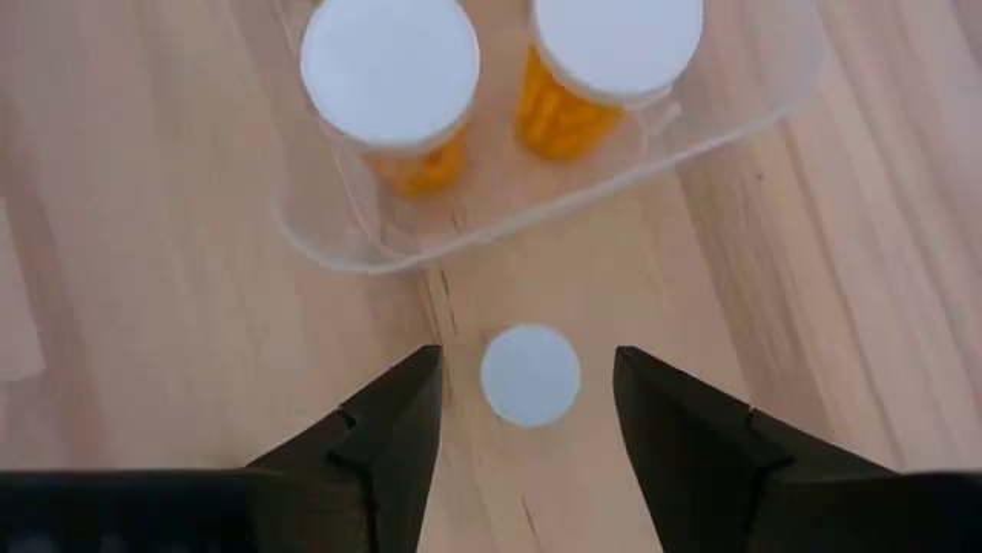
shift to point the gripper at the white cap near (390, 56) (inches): left: 1.5 and up: 2.5
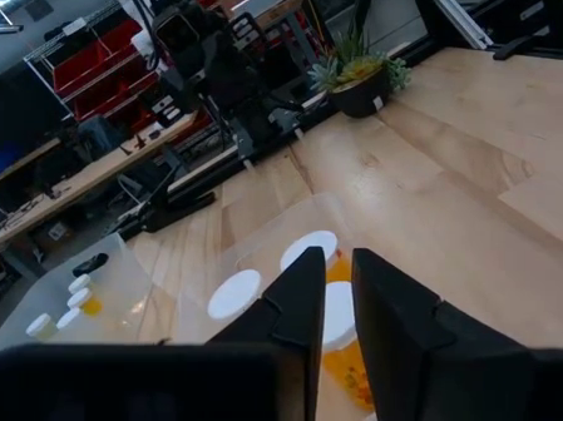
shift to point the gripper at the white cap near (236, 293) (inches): left: 2.4 and down: 4.2
